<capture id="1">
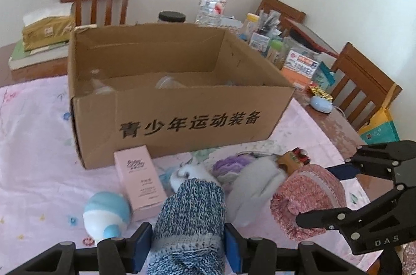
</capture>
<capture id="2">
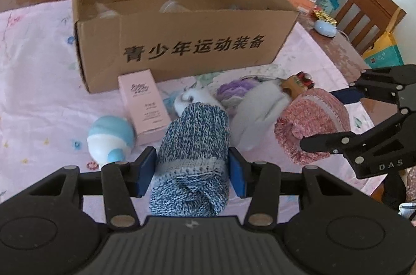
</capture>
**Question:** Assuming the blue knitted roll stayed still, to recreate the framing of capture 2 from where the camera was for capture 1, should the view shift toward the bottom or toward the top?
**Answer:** toward the bottom

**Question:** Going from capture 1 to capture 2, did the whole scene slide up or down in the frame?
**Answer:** up

